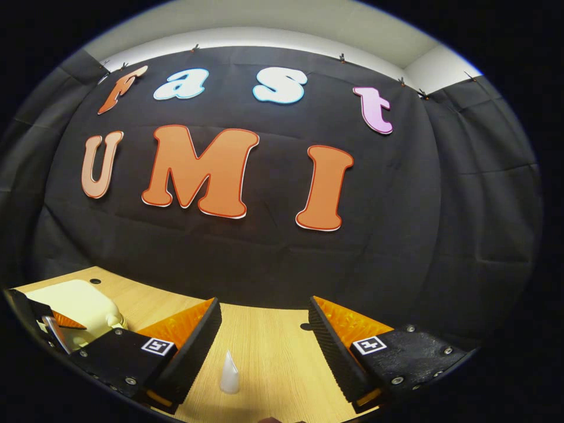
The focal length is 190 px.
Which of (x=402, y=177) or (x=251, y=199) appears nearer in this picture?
(x=251, y=199)

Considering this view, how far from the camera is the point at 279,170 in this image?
1.862 feet

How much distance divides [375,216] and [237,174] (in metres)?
0.505

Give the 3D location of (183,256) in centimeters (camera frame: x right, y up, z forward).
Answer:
(-32.3, -16.9, 54.8)

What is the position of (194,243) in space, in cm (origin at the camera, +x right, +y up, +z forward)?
(-27.8, -11.6, 54.7)

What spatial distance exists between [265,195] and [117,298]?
662 mm

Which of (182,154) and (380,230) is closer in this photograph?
(182,154)

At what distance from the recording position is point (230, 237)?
0.561m

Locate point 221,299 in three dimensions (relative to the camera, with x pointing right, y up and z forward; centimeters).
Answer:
(-21.6, -36.9, 59.6)

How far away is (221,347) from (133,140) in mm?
818

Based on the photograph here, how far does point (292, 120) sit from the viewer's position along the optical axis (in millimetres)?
571

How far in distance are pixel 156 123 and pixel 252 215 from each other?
0.523 meters

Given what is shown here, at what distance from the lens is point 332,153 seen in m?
0.595

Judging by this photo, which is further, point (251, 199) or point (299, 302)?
point (299, 302)

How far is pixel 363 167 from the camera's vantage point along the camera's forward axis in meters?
0.617

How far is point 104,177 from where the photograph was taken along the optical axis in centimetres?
46.1

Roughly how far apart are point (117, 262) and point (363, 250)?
0.956m

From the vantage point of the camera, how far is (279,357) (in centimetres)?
36.1

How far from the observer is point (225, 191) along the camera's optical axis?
0.539m

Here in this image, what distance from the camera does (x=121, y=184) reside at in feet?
1.578

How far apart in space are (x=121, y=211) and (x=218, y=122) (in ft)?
1.618
